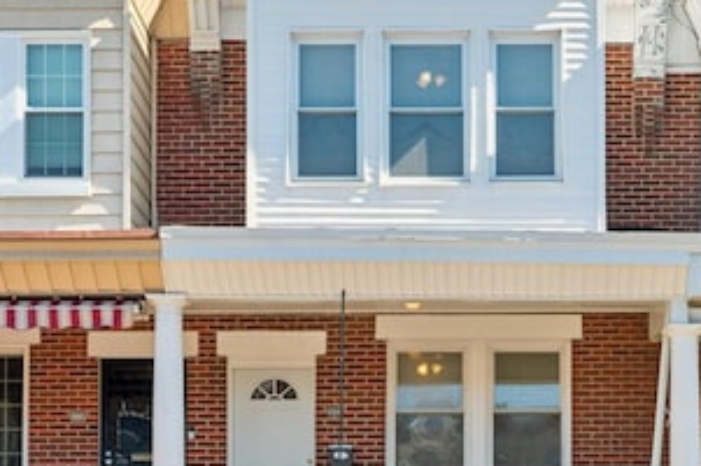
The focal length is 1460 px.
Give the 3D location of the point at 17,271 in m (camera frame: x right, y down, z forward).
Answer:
(-3.28, 0.39, 14.57)

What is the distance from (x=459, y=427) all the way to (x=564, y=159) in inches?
131

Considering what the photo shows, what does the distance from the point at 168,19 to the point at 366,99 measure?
2696 mm

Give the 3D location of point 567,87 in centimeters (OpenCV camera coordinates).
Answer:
(225, -151, 1512)

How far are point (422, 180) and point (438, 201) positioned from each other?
28 centimetres

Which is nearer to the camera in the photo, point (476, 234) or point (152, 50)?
point (476, 234)

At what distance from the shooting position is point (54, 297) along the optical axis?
48.4 feet

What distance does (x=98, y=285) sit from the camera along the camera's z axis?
47.8ft

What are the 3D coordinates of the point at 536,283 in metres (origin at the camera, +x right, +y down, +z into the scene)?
(1.82, 0.49, 14.13)

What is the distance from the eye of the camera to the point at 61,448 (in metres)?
16.3

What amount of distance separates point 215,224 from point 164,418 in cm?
298

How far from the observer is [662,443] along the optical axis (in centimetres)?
1562

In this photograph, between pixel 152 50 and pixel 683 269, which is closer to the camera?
pixel 683 269

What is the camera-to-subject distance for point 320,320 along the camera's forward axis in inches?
642

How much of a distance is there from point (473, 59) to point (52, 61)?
4.38m

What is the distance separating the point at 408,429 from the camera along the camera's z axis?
16280 millimetres

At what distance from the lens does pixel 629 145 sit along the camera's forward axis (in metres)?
16.3

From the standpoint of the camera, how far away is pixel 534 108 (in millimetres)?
15234

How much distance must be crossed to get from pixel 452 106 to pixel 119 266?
3.83m

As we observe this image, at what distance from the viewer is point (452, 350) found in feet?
53.4

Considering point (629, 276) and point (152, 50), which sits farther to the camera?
point (152, 50)
